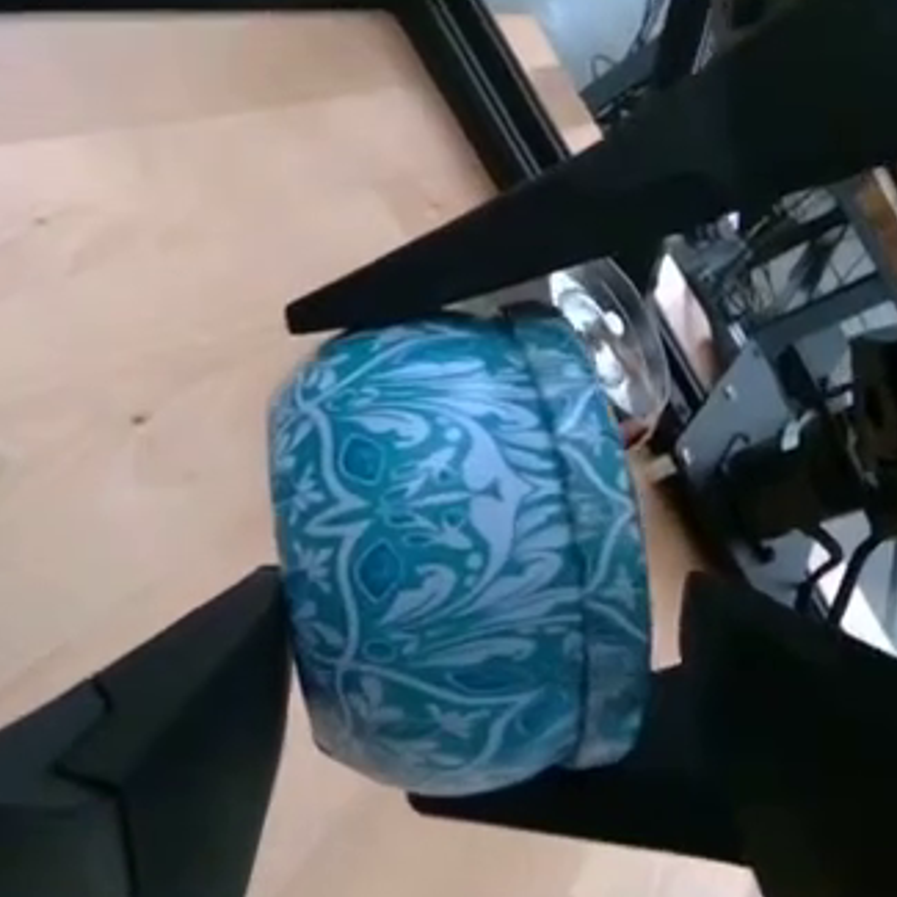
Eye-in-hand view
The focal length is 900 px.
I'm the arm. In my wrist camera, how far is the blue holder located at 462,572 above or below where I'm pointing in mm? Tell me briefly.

Looks like 11 mm up.

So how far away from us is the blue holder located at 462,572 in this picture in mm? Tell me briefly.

95 mm, roughly.

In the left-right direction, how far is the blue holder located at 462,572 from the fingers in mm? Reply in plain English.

Roughly 6 mm to the left for the blue holder located at 462,572.

